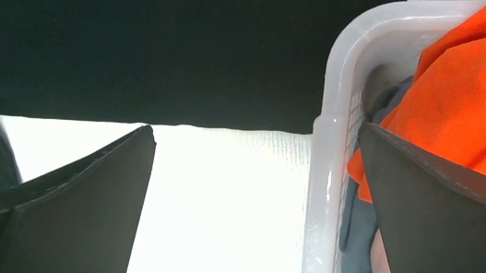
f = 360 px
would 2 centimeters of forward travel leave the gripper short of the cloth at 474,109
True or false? False
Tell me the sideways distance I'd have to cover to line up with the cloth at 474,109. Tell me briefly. My estimate is 9.2 centimeters to the right.
